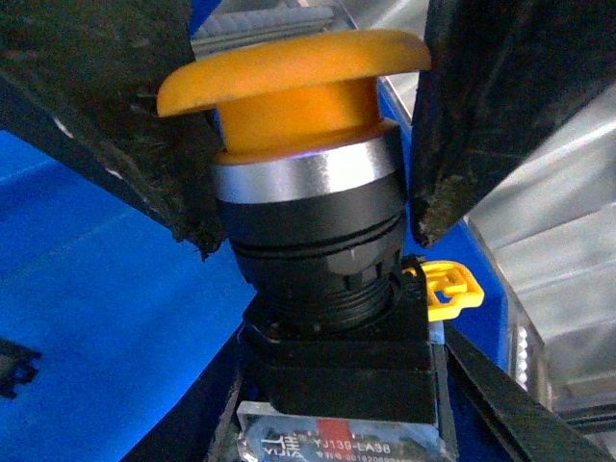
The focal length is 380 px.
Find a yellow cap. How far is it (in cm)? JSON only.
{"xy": [295, 95], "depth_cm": 5.7}
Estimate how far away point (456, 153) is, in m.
0.062
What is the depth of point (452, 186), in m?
0.066
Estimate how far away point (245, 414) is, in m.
0.072
